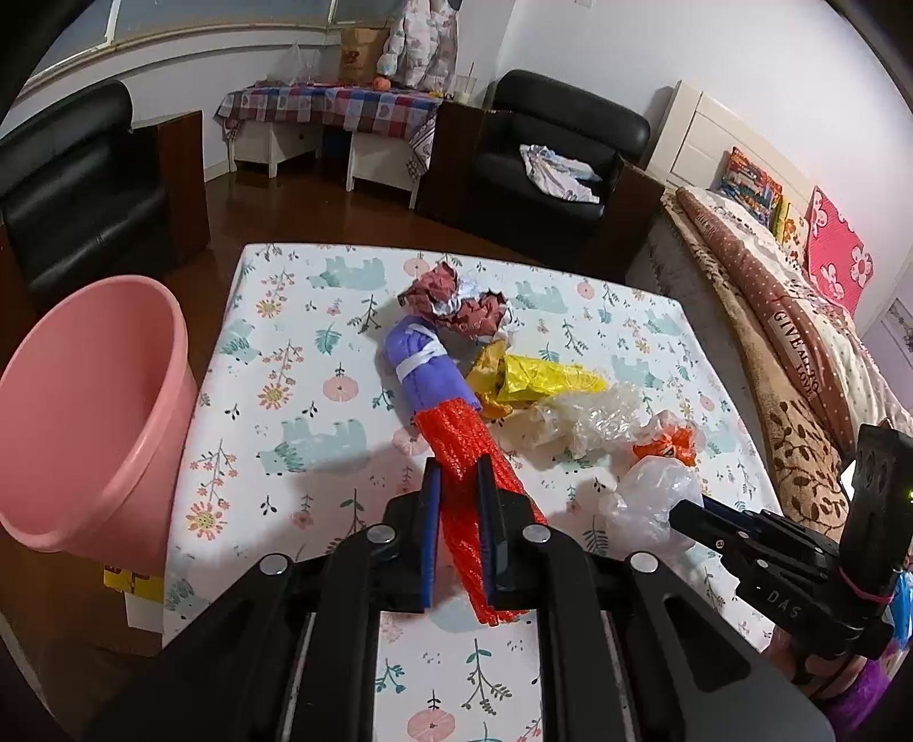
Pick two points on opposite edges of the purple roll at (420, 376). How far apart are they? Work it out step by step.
True size ≈ 3.5 cm
Opposite edges: (403, 387), (450, 358)
Size in the image = √((450 - 403)² + (387 - 358)²) = 55 px
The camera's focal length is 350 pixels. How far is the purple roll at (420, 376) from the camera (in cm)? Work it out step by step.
Distance from the camera = focal length × true size / size in the image = 350 × 3.5 / 55 = 22.3 cm
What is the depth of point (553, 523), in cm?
19.4
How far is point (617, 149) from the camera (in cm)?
131.1
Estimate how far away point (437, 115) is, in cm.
107.4
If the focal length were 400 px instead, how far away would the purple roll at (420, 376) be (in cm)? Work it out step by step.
Distance from the camera = focal length × true size / size in the image = 400 × 3.5 / 55 = 25.5 cm
